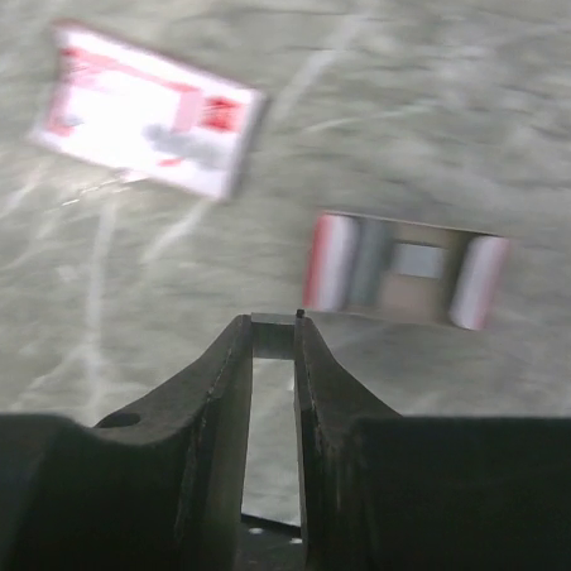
gripper opening for the box at pixel column 387, row 268: 0.041m.
